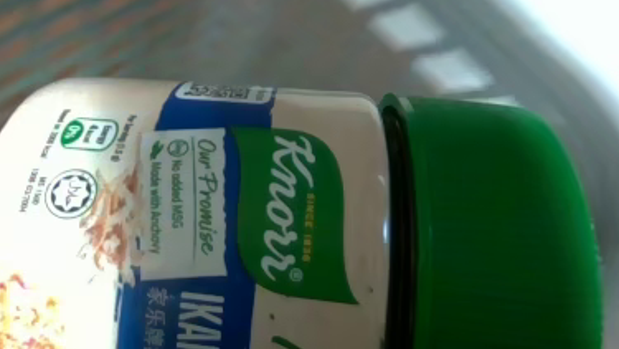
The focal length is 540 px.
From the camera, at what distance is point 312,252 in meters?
0.07

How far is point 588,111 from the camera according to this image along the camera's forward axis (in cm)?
29.1

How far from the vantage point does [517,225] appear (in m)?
0.07

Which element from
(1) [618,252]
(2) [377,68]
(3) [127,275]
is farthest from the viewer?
(2) [377,68]

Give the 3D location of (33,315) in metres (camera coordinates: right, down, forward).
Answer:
(-0.034, 0.017, 0.063)

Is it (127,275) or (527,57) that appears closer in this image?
(127,275)

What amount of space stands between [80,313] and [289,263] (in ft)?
0.09

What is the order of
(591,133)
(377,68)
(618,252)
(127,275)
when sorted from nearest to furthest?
(127,275) → (618,252) → (591,133) → (377,68)

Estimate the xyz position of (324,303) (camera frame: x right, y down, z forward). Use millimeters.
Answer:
(1, 15, 64)

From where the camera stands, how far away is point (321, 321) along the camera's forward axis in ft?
0.21

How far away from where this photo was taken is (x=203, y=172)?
0.07 metres

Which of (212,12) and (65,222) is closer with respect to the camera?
(65,222)

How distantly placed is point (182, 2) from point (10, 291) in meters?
0.33

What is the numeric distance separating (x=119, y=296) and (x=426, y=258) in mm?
37

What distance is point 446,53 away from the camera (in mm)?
322

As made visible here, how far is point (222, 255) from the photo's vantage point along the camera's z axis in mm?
63

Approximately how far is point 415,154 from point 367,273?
1.8 cm

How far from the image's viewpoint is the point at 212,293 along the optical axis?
6.2 centimetres

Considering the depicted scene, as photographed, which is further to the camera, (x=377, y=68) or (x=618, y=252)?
(x=377, y=68)

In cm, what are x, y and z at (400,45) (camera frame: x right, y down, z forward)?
(5.5, -8.0, 34.0)

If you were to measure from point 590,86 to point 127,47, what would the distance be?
0.27 meters

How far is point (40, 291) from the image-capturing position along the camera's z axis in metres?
0.06

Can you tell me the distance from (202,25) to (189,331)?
0.36m
